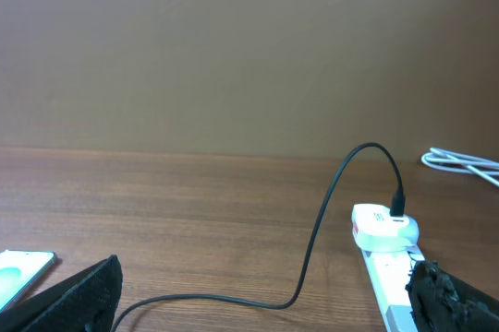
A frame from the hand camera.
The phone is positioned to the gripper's left.
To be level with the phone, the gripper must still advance 164 mm.
